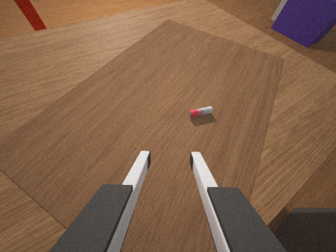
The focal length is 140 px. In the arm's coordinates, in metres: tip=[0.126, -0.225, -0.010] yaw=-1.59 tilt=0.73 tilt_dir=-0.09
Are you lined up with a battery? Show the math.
Battery: pixel (200, 112)
Going straight down, the gripper lands at: (167, 171)
Gap right in the picture ≈ 0.066 m
Gap up in the picture ≈ 0.120 m
Picture right, in the arm's axes = (cos(yaw), sin(yaw)) = (cos(-1.59), sin(-1.59)) = (-0.019, -1.000)
Picture up, in the arm's axes = (-sin(yaw), cos(yaw)) = (1.000, -0.019)
Move = gap right × picture right + gap up × picture up = 0.066 × (-0.019, -1.000) + 0.120 × (1.000, -0.019) = (0.119, -0.068) m
Goal = tip + move = (0.126, -0.225) + (0.119, -0.068) = (0.245, -0.293) m
Distance to move = √(0.119² + (-0.068)²) = 0.137 m
Lined up (within 0.02 m)? 0.137 ≥ 0.02, so no
